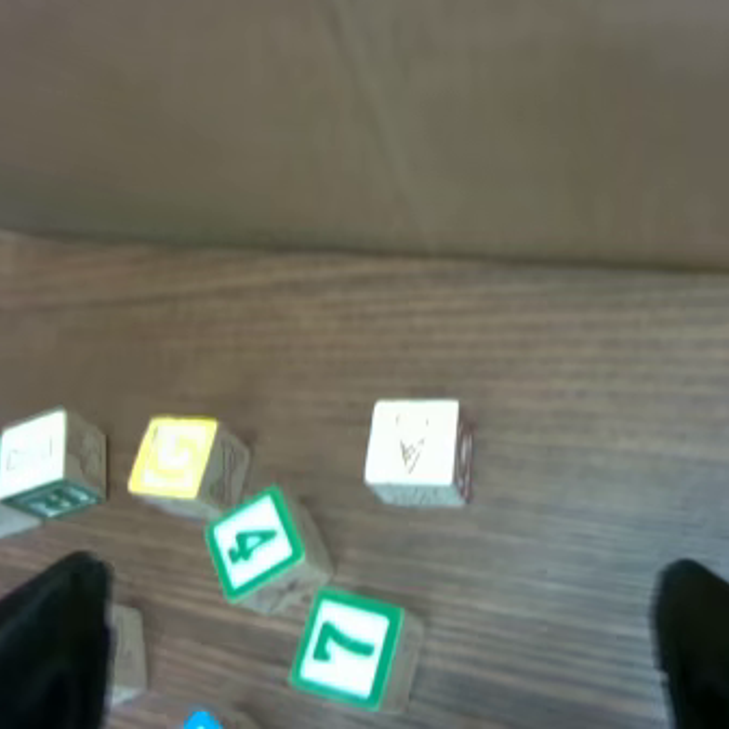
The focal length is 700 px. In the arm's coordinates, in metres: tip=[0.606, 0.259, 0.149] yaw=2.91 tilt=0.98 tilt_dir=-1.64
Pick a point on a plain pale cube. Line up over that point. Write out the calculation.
Plain pale cube: at (420, 429)
Where the gripper would land: (516, 685)
Gap right in the image ≈ -0.023 m
Gap up in the image ≈ 0.078 m
Image right, in the arm's axes = (cos(yaw), sin(yaw)) = (cos(2.91), sin(2.91)) = (-0.973, 0.230)
Image up, in the arm's axes = (-sin(yaw), cos(yaw)) = (-0.230, -0.973)
Move = gap right × image right + gap up × image up = -0.023 × (-0.973, 0.230) + 0.078 × (-0.230, -0.973) = (0.004, -0.081) m
Goal = tip + move = (0.606, 0.259) + (0.004, -0.081) = (0.610, 0.178) m
Length of the move = √(0.004² + (-0.081)²) = 0.081 m
Already lined up (within 0.02 m)? 0.081 ≥ 0.02, so no
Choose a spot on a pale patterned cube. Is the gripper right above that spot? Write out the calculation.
Pale patterned cube: at (50, 487)
Where the gripper would land: (516, 685)
Gap right in the image ≈ -0.175 m
Gap up in the image ≈ 0.070 m
Image right, in the arm's axes = (cos(yaw), sin(yaw)) = (cos(2.91), sin(2.91)) = (-0.973, 0.230)
Image up, in the arm's axes = (-sin(yaw), cos(yaw)) = (-0.230, -0.973)
Move = gap right × image right + gap up × image up = -0.175 × (-0.973, 0.230) + 0.070 × (-0.230, -0.973) = (0.154, -0.108) m
Goal = tip + move = (0.606, 0.259) + (0.154, -0.108) = (0.760, 0.151) m
Length of the move = √(0.154² + (-0.108)²) = 0.188 m
Lined up (within 0.02 m)? 0.188 ≥ 0.02, so no
